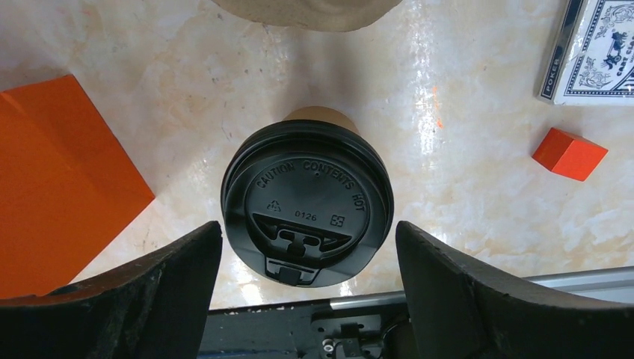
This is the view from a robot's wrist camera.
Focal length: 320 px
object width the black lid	72mm
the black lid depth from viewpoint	130mm
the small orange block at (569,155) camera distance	210mm
